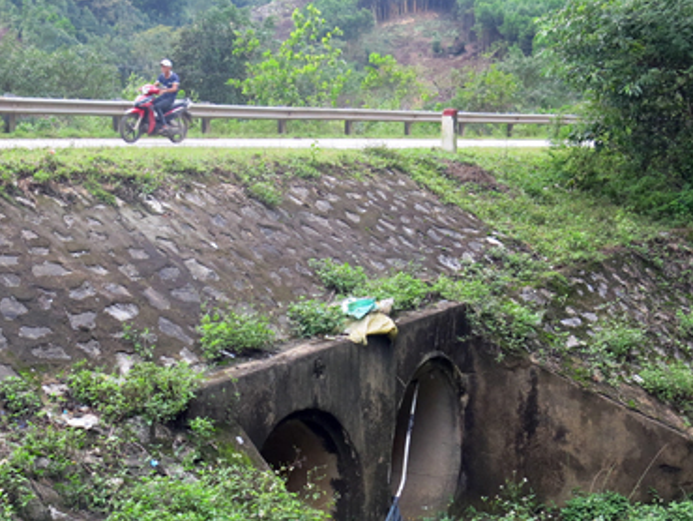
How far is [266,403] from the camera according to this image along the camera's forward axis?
21.5 ft

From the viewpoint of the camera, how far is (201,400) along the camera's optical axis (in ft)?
19.3

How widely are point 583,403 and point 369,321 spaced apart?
10.6ft

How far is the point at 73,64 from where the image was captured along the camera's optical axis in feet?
78.9

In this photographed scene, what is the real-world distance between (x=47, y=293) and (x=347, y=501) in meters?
3.48

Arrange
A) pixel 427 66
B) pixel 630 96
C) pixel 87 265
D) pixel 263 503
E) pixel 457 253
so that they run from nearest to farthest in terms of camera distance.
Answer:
pixel 263 503
pixel 87 265
pixel 457 253
pixel 630 96
pixel 427 66

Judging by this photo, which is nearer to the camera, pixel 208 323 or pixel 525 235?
pixel 208 323

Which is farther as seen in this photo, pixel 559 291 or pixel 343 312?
pixel 559 291

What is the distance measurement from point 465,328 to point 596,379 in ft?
5.22

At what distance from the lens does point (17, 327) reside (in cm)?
576

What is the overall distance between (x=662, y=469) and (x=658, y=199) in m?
5.79

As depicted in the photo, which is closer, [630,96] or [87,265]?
[87,265]

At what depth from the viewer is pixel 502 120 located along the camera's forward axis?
2161 cm

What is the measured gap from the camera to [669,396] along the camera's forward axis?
10.0 meters

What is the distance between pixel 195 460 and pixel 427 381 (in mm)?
4775

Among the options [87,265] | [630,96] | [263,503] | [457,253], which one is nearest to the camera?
[263,503]

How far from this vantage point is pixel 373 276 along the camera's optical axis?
32.1 feet

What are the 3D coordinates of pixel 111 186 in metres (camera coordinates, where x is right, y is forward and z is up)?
(-2.31, 7.98, 0.73)

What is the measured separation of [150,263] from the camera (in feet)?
24.0

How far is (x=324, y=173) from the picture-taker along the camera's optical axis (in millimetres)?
11676

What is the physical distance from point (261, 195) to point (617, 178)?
24.6 ft

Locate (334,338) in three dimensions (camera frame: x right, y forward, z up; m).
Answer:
(-0.12, 7.65, -0.71)

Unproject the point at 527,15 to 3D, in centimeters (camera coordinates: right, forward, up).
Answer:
(1198, 5855, 1644)
